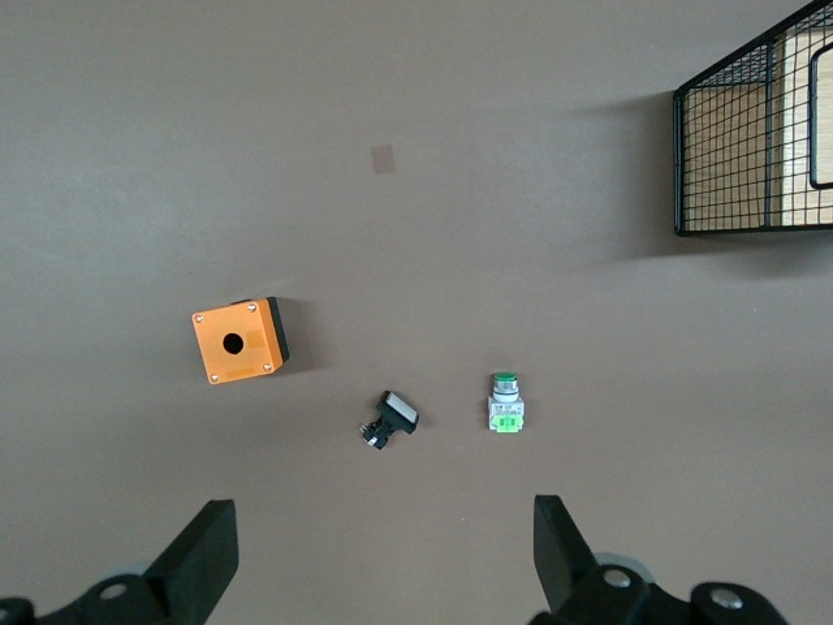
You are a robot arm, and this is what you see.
* **the orange block at (241, 339) side relative to gripper (left/right):** Left
* **the orange block at (241, 339) up/down offset (gripper frame):** Up by 9 millimeters
